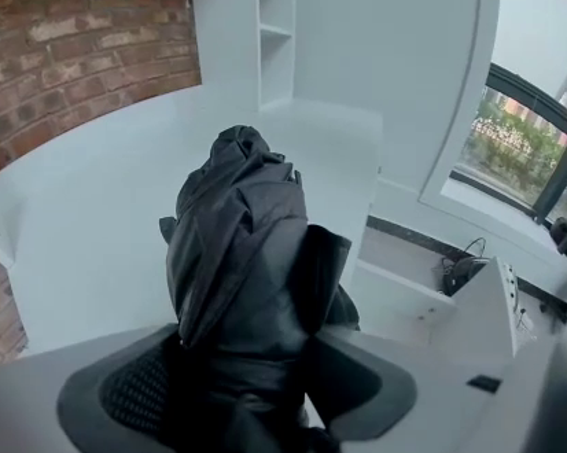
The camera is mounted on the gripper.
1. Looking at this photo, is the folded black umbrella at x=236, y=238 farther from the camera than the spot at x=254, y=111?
no
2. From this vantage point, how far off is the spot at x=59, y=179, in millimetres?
roughly 272 mm
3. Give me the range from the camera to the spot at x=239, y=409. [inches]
roughly 3 in
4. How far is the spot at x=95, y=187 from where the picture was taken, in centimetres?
roughly 26 cm
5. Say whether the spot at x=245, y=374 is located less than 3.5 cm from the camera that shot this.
no
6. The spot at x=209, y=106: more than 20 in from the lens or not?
yes
